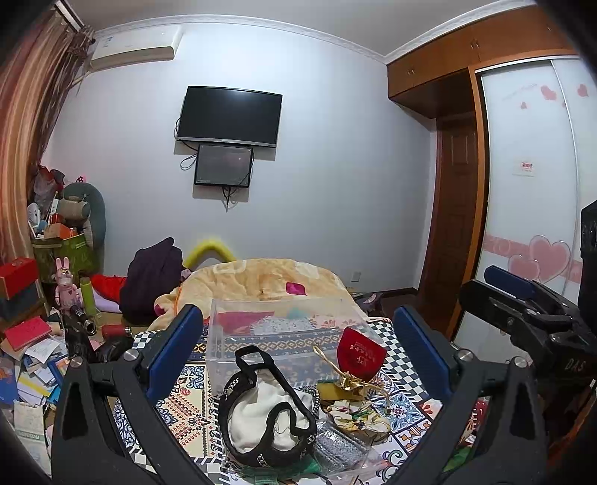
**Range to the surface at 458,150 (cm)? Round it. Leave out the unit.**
176

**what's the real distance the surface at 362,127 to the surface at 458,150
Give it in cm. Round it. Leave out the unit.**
103

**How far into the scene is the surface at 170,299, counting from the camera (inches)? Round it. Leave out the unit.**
28

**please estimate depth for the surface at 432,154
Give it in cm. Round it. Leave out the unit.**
210

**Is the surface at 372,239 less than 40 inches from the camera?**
no

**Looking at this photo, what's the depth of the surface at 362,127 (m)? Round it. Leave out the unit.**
1.80

